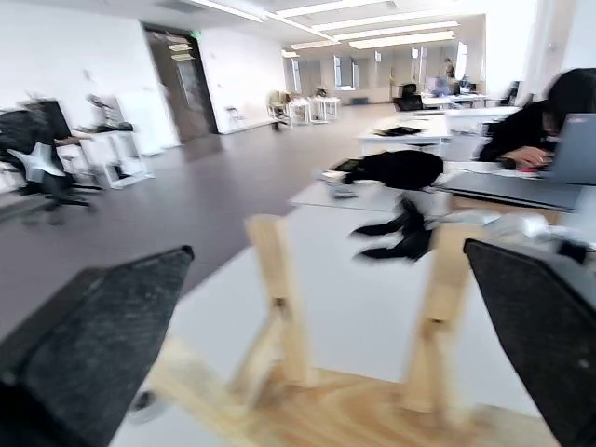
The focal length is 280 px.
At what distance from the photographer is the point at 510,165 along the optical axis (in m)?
1.022

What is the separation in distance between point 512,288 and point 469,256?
2.3 centimetres

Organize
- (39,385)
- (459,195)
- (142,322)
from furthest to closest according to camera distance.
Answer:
(459,195)
(142,322)
(39,385)

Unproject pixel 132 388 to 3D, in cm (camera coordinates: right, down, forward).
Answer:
(-4.2, 3.5, 6.5)

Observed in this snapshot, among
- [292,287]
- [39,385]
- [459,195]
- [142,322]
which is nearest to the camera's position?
[39,385]

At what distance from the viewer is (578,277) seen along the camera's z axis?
6.1cm

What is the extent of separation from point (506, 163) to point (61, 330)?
127.9 cm

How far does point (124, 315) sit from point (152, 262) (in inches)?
0.65

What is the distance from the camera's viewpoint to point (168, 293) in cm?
8.0

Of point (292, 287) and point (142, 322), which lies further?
point (292, 287)

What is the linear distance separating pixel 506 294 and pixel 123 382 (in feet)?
0.321

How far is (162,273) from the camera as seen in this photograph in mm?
79

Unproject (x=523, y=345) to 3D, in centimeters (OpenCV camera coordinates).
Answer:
(5.3, 2.7, 7.1)

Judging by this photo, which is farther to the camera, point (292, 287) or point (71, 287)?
point (292, 287)

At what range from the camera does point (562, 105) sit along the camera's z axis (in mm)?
975

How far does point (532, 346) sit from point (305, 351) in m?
0.270

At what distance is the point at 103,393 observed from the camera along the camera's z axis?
57 millimetres

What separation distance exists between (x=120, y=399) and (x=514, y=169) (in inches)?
48.80

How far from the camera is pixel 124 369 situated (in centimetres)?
6.2

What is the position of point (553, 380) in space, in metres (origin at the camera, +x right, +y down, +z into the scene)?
(0.053, 0.031, 0.061)

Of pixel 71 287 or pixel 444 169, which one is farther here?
pixel 444 169

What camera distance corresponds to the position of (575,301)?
0.056 meters

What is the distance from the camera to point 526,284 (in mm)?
70
